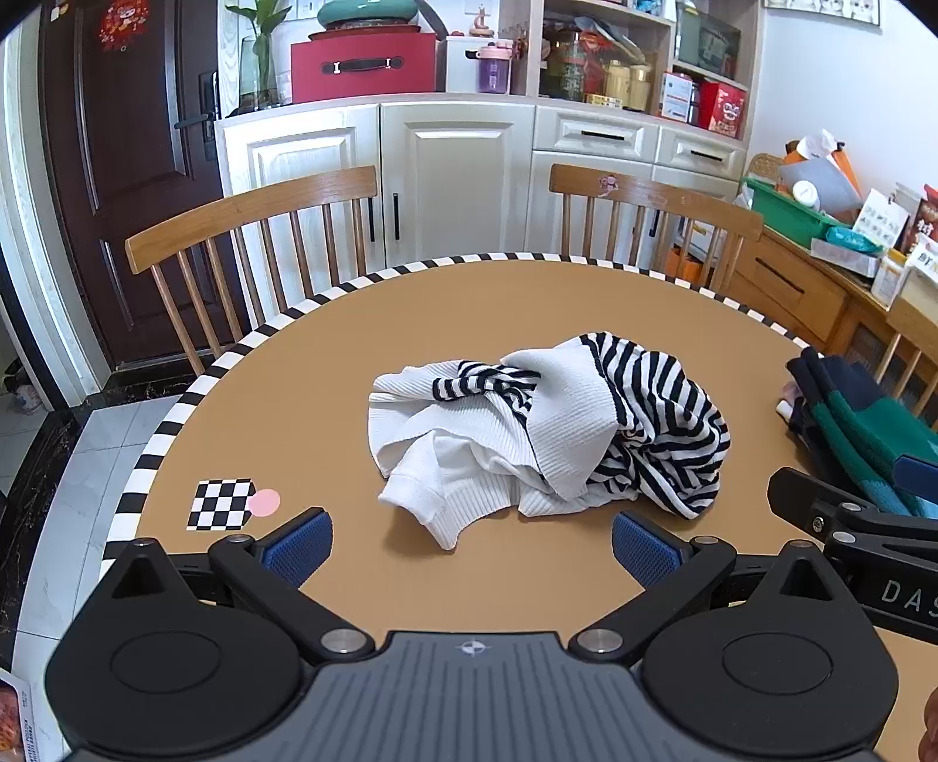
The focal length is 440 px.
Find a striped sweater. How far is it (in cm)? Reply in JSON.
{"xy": [581, 424], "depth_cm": 28.9}
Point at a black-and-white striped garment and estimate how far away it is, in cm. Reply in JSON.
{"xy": [669, 445], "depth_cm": 30.9}
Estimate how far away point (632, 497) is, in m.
0.335
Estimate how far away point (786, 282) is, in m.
0.838
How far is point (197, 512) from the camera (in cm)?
30.7
